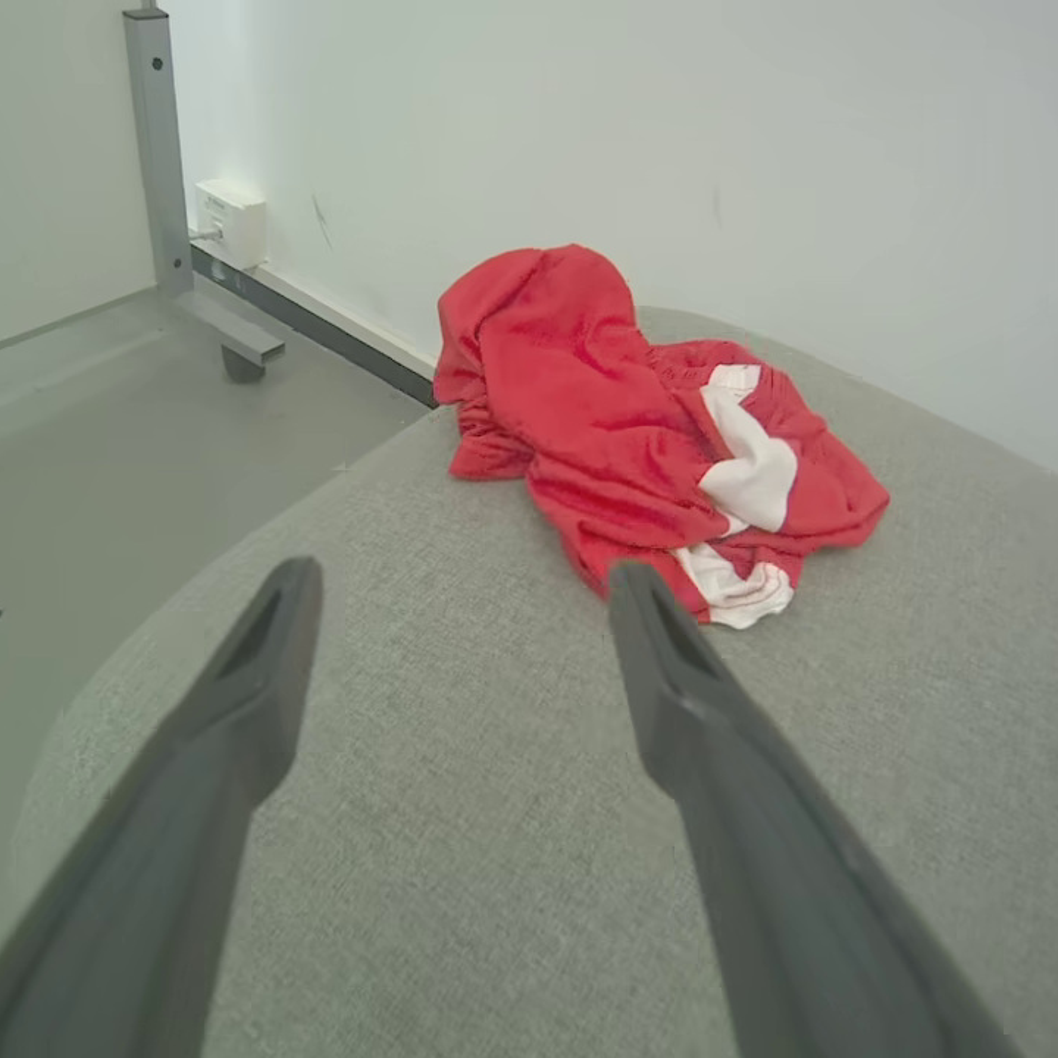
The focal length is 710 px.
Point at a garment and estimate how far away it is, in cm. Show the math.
Position in the image: (629, 426)
Edges: (450, 287), (800, 572)
Apparent size = √((800 − 450)² + (572 − 287)²) = 451 px
Real size ≈ 20.4 cm
Depth = focal length × real size ÷ apparent size = 710 × 20.4 ÷ 451 = 32.1 cm
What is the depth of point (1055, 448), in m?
0.549
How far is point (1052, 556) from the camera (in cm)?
33.5
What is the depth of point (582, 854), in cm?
21.7
